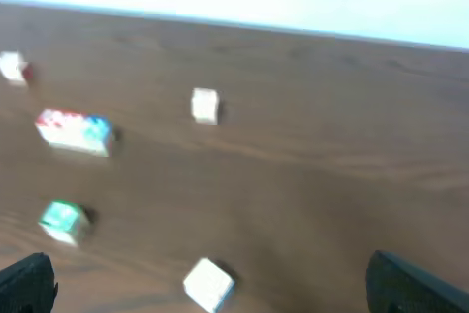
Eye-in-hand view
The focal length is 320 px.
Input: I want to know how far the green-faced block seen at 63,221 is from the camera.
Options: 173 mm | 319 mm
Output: 319 mm
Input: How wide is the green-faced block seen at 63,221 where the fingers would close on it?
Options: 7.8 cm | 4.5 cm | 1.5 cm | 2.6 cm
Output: 4.5 cm
